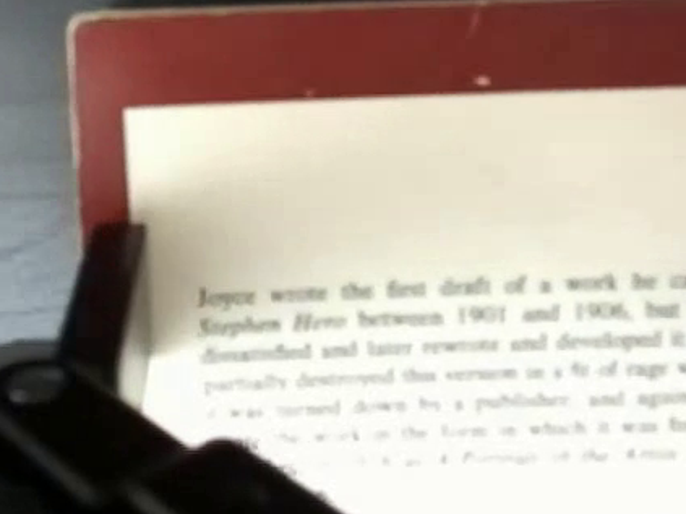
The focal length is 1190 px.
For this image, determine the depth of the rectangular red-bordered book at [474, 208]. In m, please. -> 0.164
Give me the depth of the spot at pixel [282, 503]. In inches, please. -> 3.7
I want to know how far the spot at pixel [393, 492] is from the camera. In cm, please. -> 17.3
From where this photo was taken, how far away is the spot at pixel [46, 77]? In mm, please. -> 175
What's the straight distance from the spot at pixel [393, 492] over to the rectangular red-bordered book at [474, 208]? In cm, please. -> 4.2
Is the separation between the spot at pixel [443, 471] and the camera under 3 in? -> Nope
